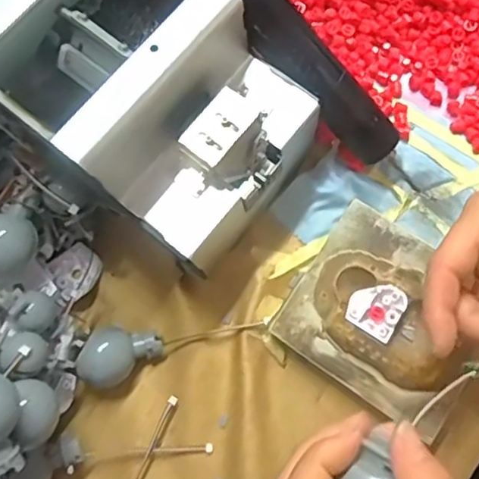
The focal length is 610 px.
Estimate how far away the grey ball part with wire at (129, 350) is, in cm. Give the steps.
Opposite edges: (89, 334), (266, 327)
Actual size ~ 11.1 cm
Size in pixels = sqrt((266 - 89)**2 + (334 - 327)**2) = 177 px
Distance = focal length * actual size / size in pixels = 610 * 11.1 / 177 = 38.3 cm
